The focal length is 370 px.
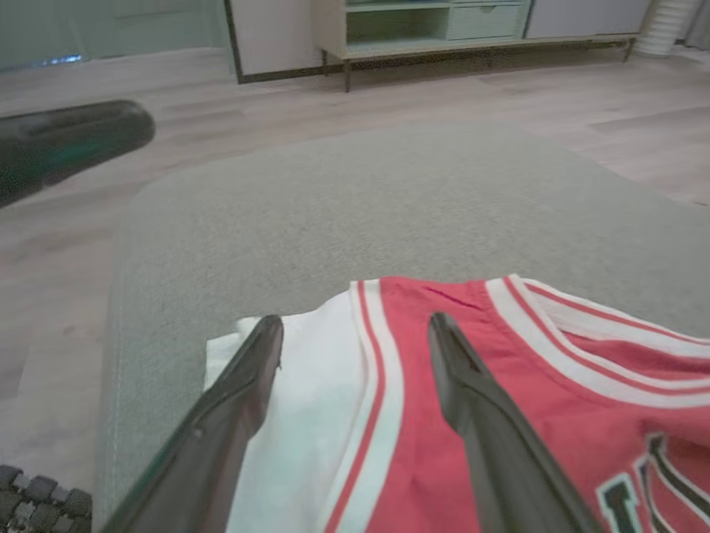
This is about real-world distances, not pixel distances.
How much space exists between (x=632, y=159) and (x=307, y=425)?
5.149ft

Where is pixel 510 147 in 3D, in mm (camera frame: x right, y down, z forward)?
(172, -131, 415)

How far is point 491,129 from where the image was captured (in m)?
0.47

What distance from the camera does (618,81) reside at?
203.8cm

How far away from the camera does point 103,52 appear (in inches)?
97.13

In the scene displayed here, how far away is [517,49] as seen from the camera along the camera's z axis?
96.63 inches

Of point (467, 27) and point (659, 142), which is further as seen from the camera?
point (467, 27)

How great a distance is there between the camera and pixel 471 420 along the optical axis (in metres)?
0.07

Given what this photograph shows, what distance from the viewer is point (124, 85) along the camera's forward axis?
2133 mm

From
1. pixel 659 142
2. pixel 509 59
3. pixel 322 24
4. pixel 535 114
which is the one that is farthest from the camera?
pixel 509 59

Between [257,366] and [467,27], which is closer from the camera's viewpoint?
[257,366]

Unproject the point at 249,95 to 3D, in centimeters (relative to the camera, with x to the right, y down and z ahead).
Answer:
(-53.1, -85.4, 188.3)

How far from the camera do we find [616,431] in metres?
0.13

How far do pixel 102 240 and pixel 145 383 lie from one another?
0.98 meters

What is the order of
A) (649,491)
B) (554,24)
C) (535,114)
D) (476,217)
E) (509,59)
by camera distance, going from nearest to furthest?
1. (649,491)
2. (476,217)
3. (535,114)
4. (554,24)
5. (509,59)

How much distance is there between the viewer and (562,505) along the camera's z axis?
0.174 feet

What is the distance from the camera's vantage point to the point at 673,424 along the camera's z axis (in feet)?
0.42

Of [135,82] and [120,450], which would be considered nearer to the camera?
[120,450]

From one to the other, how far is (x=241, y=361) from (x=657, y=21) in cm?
342.2

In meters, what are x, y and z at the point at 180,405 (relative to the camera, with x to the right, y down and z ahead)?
(-0.095, 0.075, 0.189)

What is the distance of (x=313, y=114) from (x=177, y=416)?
1.65 meters

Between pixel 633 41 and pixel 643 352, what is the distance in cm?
307.0

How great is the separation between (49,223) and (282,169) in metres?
1.06
